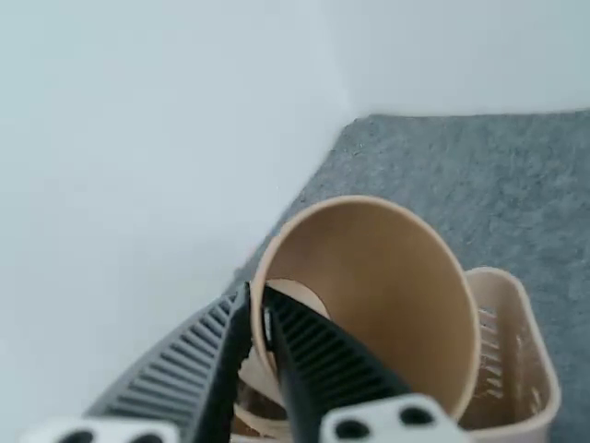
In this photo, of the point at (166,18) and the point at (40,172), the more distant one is the point at (166,18).
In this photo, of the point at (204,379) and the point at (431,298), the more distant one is the point at (431,298).
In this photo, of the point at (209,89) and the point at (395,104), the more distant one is the point at (395,104).
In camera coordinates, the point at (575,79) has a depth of 460 millimeters.
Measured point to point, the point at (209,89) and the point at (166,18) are 78 millimeters apart.
